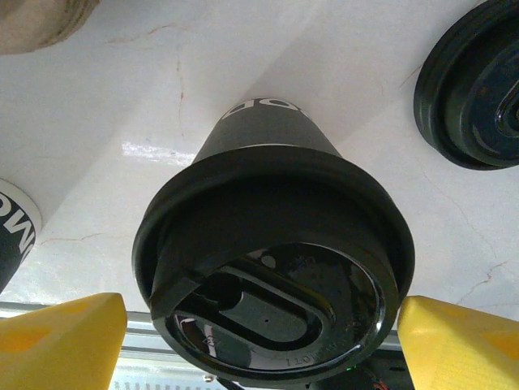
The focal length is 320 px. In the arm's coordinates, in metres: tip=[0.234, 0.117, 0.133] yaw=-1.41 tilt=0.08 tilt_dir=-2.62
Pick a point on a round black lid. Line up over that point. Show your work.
Round black lid: at (272, 284)
Where the gripper would land: (262, 309)
Offset right in the picture ≈ 0.002 m
Offset up in the picture ≈ 0.016 m
Picture right, in the arm's axes = (cos(yaw), sin(yaw)) = (cos(-1.41), sin(-1.41)) = (0.160, -0.987)
Picture up, in the arm's axes = (-sin(yaw), cos(yaw)) = (0.987, 0.160)
Move = offset right × picture right + offset up × picture up = 0.002 × (0.160, -0.987) + 0.016 × (0.987, 0.160) = (0.016, 0.001) m
Goal = tip + move = (0.234, 0.117) + (0.016, 0.001) = (0.250, 0.118) m
Distance to move = √(0.016² + 0.001²) = 0.016 m
Lined up already (within 0.02 m)? 0.016 < 0.02, so yes
